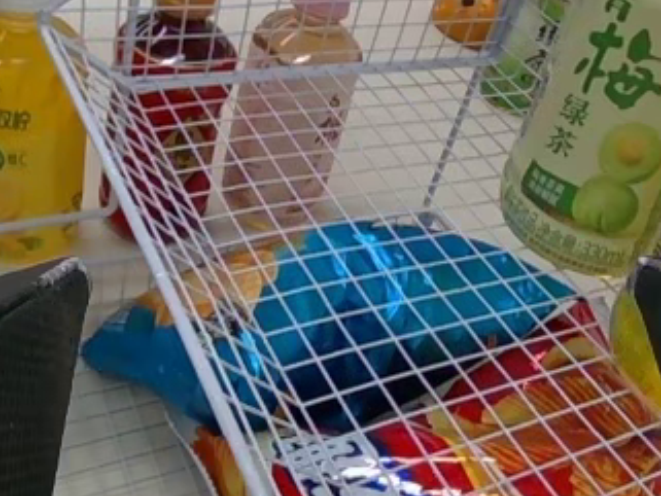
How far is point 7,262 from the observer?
402 millimetres

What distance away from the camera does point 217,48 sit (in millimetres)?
388

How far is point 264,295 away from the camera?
297 mm

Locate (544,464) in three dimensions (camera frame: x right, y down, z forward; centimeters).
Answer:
(7.0, 7.0, 26.9)

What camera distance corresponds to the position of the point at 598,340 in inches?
13.41

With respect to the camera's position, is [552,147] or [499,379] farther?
[499,379]

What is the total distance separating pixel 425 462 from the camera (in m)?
0.271

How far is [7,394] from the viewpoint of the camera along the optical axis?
0.243ft

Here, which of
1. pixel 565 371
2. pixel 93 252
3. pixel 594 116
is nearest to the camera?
pixel 594 116

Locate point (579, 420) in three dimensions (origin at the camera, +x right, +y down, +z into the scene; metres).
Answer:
(0.093, 0.064, 0.308)

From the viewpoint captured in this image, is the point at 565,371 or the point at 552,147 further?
the point at 565,371

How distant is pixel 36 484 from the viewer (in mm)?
83

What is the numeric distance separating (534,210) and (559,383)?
10.0cm

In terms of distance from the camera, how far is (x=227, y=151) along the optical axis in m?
0.424

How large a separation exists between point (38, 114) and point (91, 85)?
10.4 centimetres

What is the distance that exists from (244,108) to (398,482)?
0.699 feet

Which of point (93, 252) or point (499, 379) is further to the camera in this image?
point (93, 252)

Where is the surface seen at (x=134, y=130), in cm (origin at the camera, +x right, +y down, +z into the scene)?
(-6.4, -3.8, 26.1)

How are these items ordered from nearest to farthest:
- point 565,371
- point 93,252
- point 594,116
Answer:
point 594,116, point 565,371, point 93,252

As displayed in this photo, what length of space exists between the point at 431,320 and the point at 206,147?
0.145m

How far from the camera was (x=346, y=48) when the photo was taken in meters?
0.415

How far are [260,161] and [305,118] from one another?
3.7cm

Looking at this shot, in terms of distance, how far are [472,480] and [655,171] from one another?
11.5 centimetres
